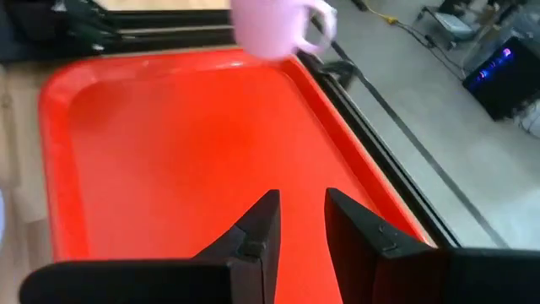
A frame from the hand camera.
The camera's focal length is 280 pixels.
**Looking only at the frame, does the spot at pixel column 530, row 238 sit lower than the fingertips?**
yes

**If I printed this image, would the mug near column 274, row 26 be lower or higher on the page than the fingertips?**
higher

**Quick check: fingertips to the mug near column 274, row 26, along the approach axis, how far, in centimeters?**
21.0 centimeters

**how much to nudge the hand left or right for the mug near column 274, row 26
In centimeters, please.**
1.3 centimeters to the left

